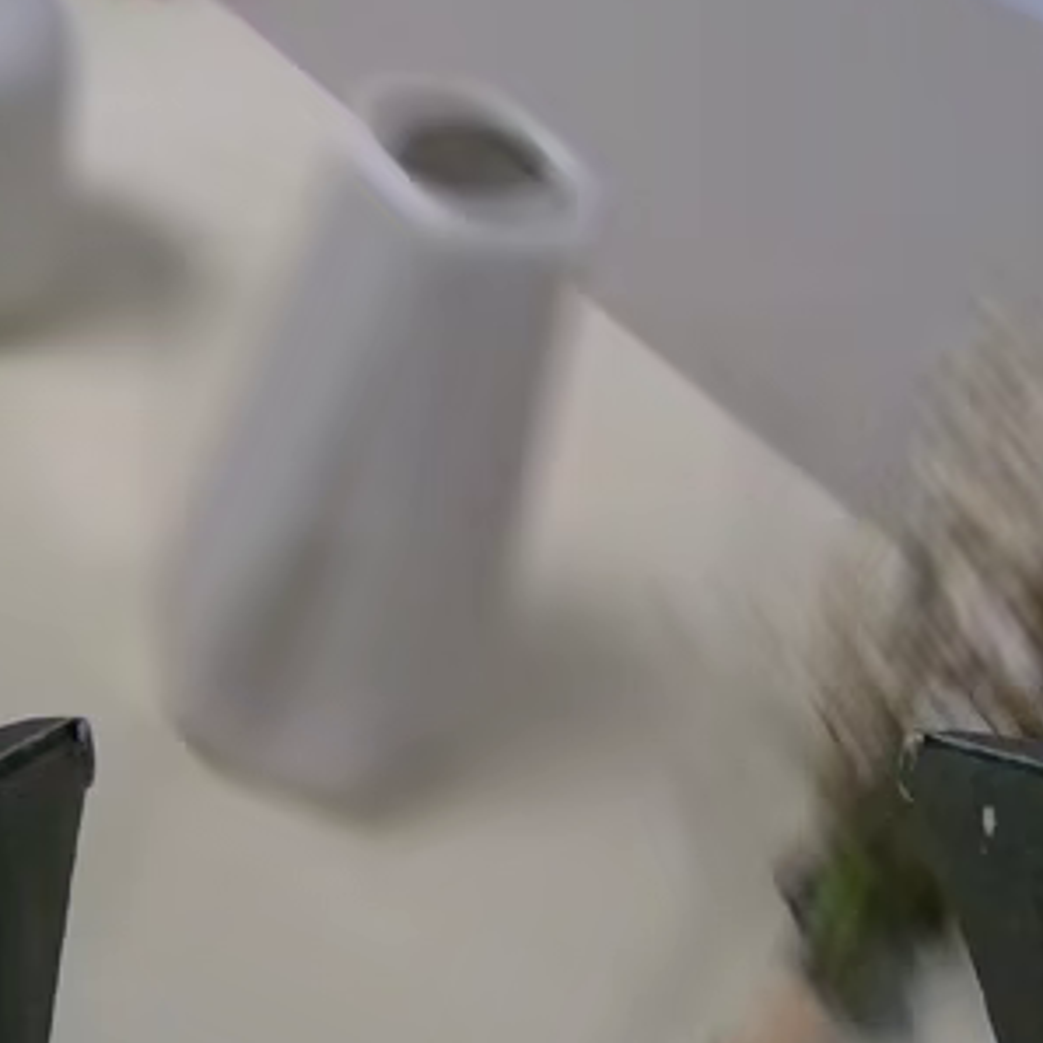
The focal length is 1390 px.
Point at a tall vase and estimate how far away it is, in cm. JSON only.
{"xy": [334, 586], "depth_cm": 27.4}
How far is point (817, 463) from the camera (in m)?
0.440
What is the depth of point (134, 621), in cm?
33.2
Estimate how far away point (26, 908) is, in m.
0.089
